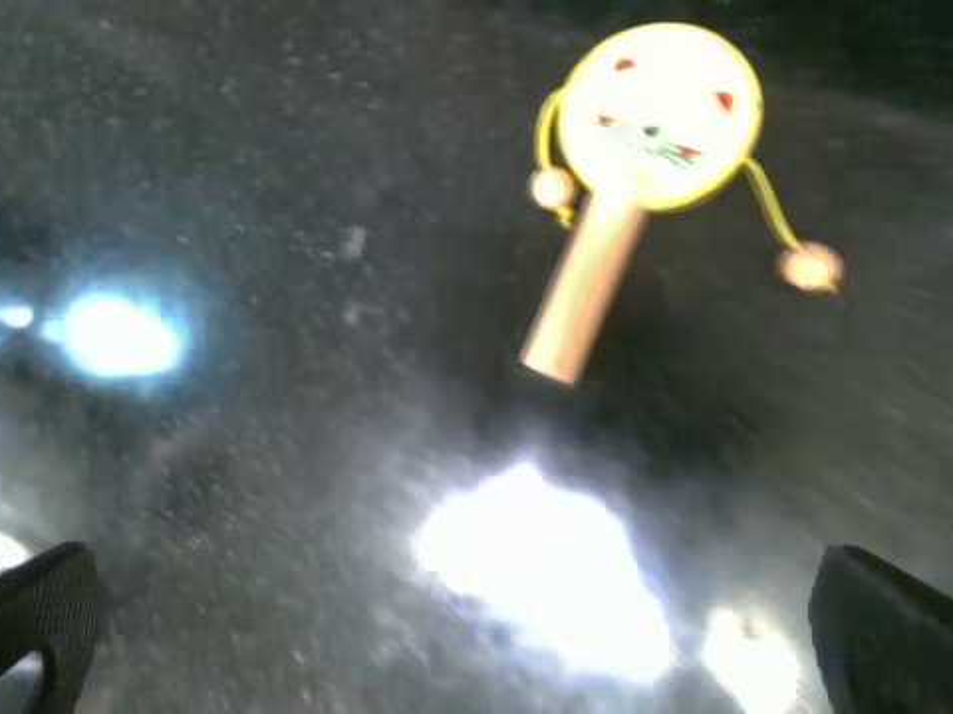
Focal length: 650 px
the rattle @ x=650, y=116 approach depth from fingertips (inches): 4.4
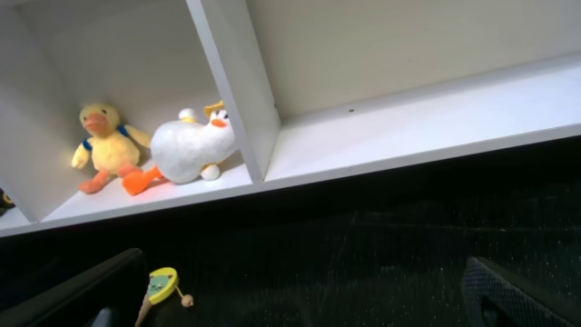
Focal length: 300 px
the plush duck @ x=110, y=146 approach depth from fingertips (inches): 12.5
